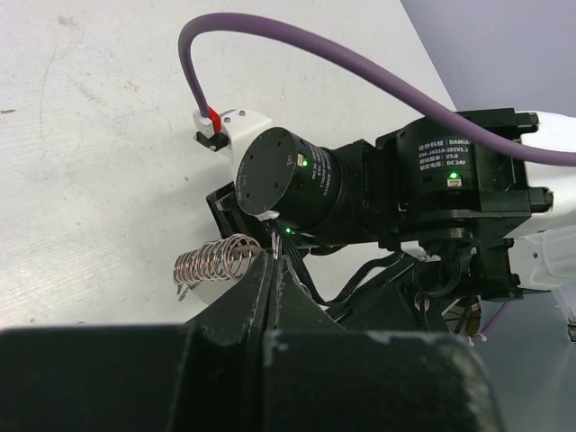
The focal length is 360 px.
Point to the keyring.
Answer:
(272, 246)

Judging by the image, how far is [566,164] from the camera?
0.578 feet

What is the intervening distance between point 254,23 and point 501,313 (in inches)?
25.92

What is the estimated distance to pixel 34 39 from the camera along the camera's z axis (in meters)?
0.38

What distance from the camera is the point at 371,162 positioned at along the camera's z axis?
0.23 metres

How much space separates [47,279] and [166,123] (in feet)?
0.70

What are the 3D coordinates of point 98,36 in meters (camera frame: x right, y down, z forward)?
(-0.221, -0.216, 0.412)

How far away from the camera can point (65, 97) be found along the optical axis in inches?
14.92

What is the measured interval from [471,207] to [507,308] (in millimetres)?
549

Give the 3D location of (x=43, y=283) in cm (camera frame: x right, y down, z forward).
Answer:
(-22.9, 5.9, 33.1)

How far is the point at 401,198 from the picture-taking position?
21.9 centimetres

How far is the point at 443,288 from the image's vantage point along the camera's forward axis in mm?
536

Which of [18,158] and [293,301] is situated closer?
[293,301]

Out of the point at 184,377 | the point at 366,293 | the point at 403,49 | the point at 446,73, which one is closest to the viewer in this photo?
the point at 184,377

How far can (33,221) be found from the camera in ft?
1.11

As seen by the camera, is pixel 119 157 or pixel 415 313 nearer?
pixel 119 157

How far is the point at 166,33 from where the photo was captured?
1.486ft

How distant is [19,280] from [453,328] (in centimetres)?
57.1
